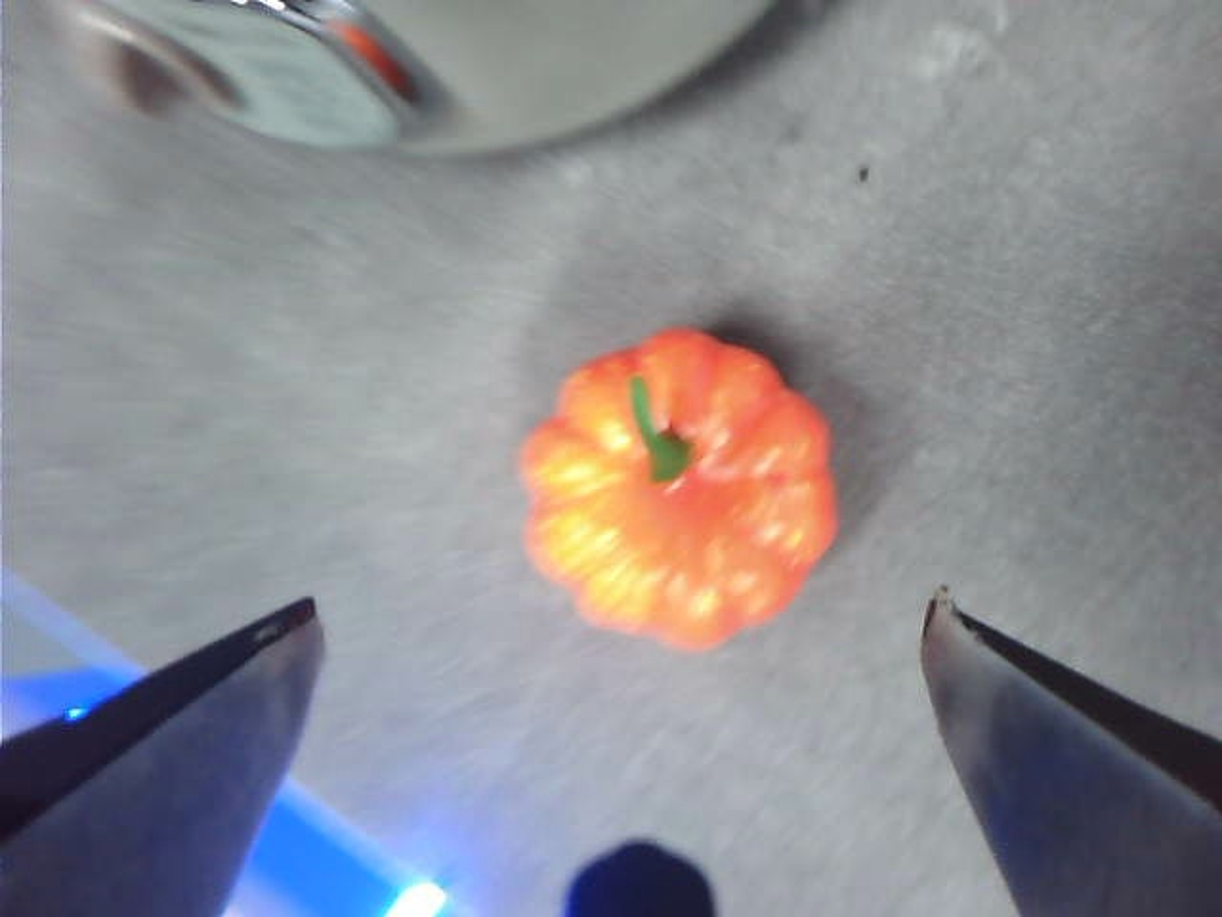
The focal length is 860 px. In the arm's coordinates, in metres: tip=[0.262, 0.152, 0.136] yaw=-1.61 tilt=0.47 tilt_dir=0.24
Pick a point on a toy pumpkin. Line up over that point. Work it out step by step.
Toy pumpkin: at (678, 488)
Going straight down, the gripper lands at: (668, 586)
Gap right in the image ≈ 0.002 m
Gap up in the image ≈ 0.024 m
Image right, in the arm's axes = (cos(yaw), sin(yaw)) = (cos(-1.61), sin(-1.61)) = (-0.039, -0.999)
Image up, in the arm's axes = (-sin(yaw), cos(yaw)) = (0.999, -0.039)
Move = gap right × image right + gap up × image up = 0.002 × (-0.039, -0.999) + 0.024 × (0.999, -0.039) = (0.024, -0.003) m
Target = tip + move = (0.262, 0.152) + (0.024, -0.003) = (0.286, 0.149) m
Distance to move = √(0.024² + (-0.003)²) = 0.024 m
Lined up before the move (within 0.02 m)? 0.024 ≥ 0.02, so no
